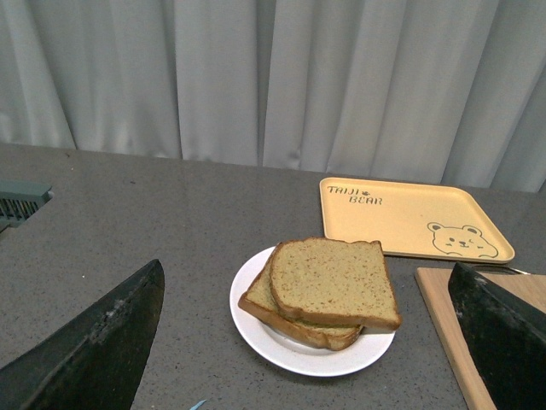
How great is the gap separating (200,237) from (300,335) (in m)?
0.25

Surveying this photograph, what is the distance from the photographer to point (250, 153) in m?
0.76

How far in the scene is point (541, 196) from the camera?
75.0 cm

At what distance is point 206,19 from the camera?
60.6cm

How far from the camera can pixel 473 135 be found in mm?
705

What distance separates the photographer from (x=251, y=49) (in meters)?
0.63

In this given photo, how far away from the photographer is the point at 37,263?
0.48 metres

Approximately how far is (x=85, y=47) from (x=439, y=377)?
80.7cm

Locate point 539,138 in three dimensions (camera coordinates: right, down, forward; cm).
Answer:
(55.3, -14.8, 69.9)

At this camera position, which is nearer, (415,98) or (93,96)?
(415,98)

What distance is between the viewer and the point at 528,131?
2.273 ft

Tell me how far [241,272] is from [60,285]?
0.24 meters

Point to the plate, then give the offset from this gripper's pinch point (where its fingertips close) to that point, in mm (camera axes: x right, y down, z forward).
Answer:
(294, 355), offset (13, 134, 253)

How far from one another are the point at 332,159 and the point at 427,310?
0.39 metres

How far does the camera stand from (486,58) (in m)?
0.63

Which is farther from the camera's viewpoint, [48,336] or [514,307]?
[48,336]

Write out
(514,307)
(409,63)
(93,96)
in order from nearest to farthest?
1. (514,307)
2. (409,63)
3. (93,96)

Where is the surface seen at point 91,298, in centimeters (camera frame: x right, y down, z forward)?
(-23.2, 11.3, 43.3)

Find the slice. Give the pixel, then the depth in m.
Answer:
(333, 280), 0.390 m
